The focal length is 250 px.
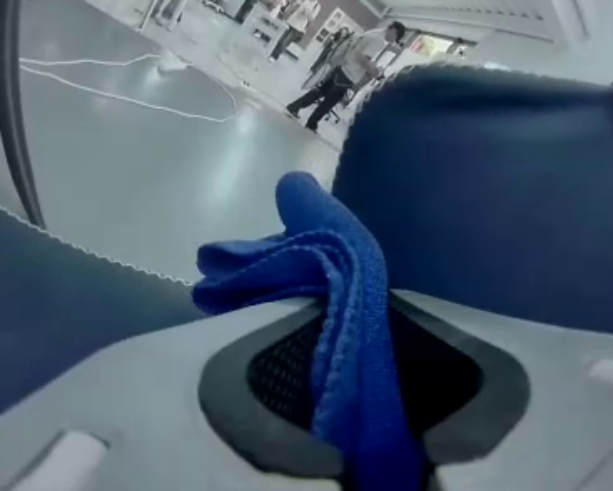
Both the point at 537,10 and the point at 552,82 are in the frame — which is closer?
the point at 552,82

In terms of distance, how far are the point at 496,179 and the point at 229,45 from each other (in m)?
4.418

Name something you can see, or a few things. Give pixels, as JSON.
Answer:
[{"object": "cloth", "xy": [336, 304]}]

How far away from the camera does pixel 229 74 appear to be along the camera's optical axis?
2.411 metres

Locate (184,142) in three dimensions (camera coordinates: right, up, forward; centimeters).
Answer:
(-52.2, 39.2, 97.4)

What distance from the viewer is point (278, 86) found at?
3.175m

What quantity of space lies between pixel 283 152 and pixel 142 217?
36.79 inches

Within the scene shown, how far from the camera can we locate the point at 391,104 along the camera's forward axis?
131 millimetres

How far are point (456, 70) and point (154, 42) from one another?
6.576 feet

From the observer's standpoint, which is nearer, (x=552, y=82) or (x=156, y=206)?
(x=552, y=82)

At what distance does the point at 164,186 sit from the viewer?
814 millimetres

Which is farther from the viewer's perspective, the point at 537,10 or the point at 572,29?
the point at 537,10

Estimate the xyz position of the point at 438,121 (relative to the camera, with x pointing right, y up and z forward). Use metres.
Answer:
(0.076, 0.070, 0.120)

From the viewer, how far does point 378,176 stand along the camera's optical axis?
0.489ft

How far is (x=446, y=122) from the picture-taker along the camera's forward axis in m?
0.118

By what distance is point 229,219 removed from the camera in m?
0.903

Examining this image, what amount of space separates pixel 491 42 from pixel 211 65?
357.8 centimetres

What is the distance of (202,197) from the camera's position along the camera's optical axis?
0.885 meters
